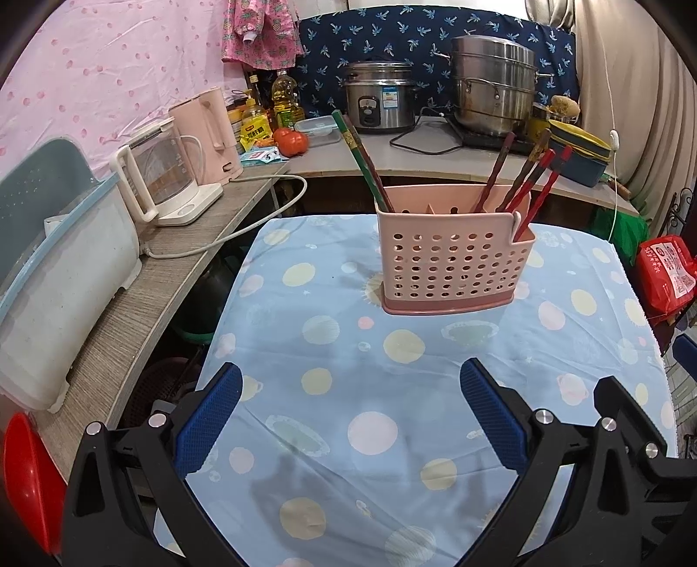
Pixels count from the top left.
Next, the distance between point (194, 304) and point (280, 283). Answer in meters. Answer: 0.302 m
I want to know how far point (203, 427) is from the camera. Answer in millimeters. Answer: 71 mm
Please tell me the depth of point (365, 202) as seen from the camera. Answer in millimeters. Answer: 783 mm
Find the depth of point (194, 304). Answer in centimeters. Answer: 55.4 cm
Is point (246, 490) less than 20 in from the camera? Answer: yes
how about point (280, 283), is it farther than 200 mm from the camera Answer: yes
